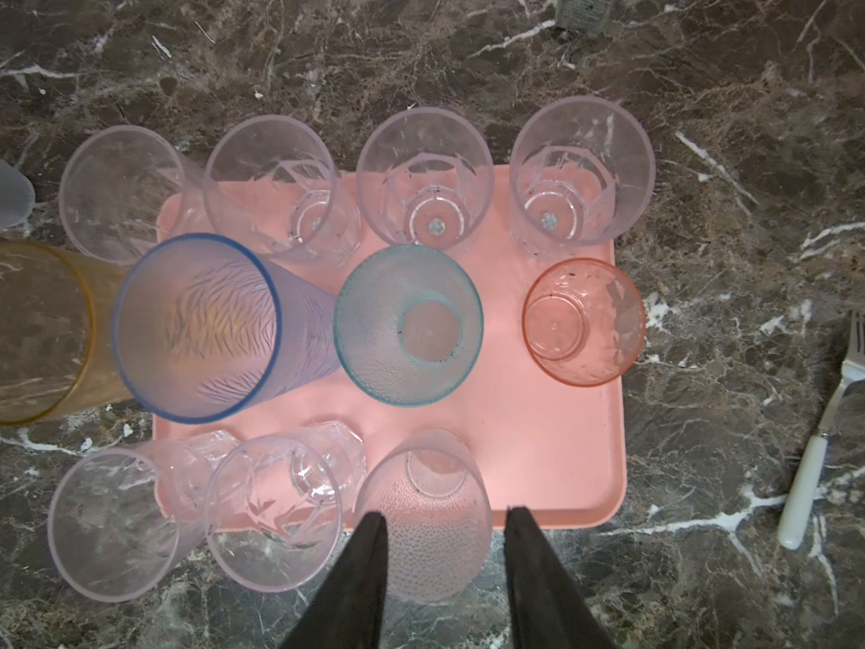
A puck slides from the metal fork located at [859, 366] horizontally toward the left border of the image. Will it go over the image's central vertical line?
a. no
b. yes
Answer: b
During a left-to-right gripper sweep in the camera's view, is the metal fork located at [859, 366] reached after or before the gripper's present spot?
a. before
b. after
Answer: b
